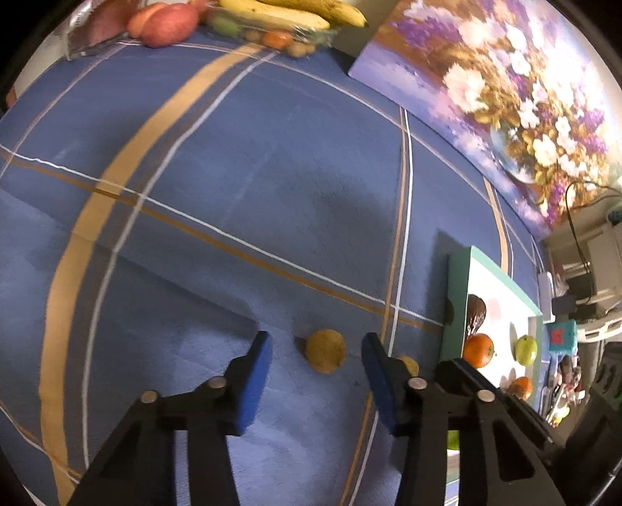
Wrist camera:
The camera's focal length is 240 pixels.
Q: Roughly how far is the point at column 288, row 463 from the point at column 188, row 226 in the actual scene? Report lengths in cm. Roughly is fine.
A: 16 cm
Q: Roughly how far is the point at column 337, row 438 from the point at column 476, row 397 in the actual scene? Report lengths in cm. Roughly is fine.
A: 11 cm
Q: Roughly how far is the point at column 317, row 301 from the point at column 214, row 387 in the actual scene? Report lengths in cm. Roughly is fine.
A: 9 cm
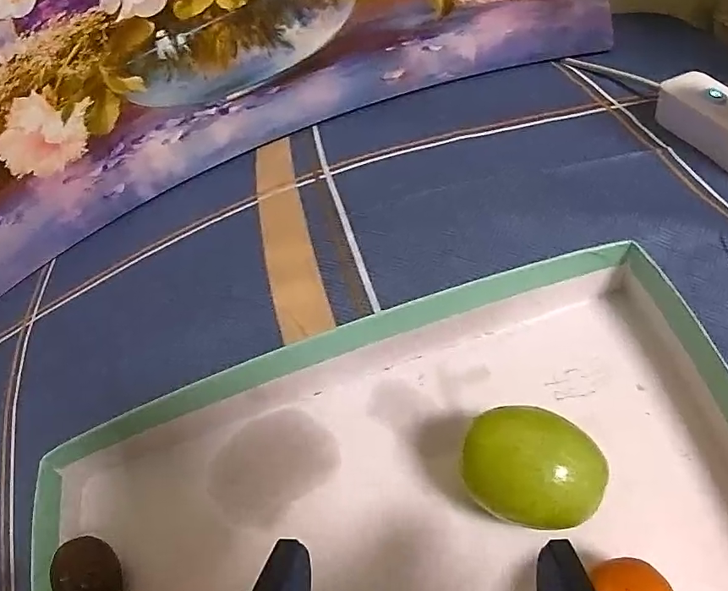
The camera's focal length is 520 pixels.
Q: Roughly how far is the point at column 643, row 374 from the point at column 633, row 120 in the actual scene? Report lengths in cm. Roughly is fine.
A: 20 cm
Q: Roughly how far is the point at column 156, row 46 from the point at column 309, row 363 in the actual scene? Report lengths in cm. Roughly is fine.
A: 26 cm
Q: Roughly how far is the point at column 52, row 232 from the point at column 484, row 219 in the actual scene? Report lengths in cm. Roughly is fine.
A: 33 cm
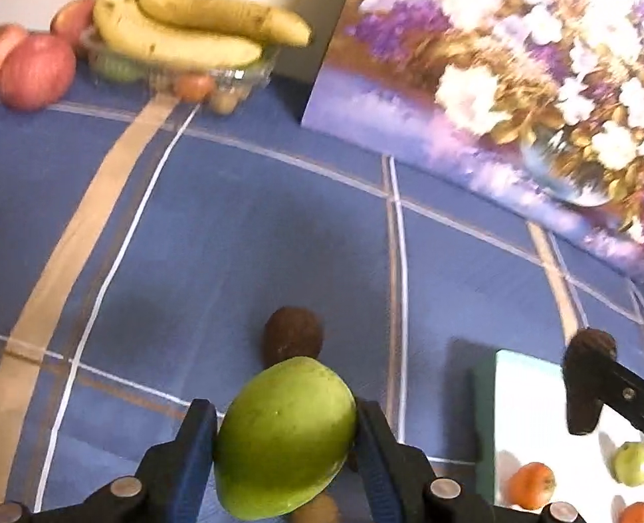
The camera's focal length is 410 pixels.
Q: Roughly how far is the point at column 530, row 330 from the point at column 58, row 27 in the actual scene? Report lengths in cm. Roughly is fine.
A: 55 cm
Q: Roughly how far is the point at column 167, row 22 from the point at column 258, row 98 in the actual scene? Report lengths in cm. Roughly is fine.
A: 13 cm
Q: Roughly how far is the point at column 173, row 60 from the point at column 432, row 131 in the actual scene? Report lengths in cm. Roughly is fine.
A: 26 cm
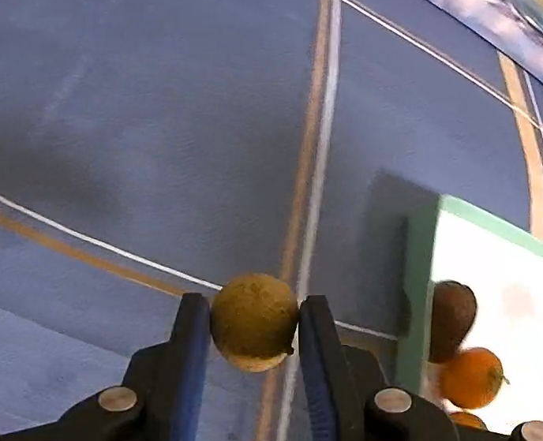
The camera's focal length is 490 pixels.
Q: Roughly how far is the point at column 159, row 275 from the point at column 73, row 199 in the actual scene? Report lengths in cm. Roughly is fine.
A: 5 cm
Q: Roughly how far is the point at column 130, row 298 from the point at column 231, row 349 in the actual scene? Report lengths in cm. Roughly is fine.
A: 9 cm
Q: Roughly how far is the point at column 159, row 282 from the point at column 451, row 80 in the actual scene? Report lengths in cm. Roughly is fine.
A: 27 cm
